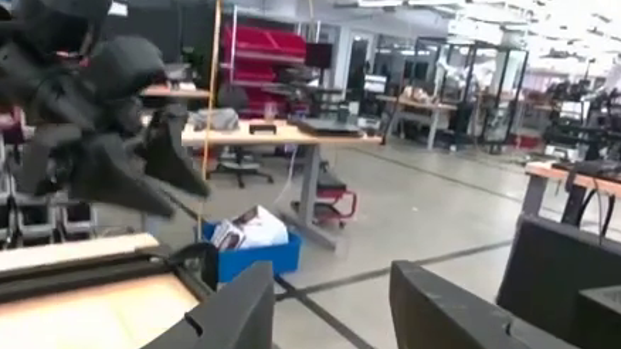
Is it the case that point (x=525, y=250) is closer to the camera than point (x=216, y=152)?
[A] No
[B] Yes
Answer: B
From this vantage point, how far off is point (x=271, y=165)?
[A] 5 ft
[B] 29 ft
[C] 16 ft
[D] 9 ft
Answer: C
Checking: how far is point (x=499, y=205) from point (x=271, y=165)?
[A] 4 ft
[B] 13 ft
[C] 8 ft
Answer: C
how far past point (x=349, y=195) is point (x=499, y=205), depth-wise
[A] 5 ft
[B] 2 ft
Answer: B
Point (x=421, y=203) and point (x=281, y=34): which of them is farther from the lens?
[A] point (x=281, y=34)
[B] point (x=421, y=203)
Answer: A
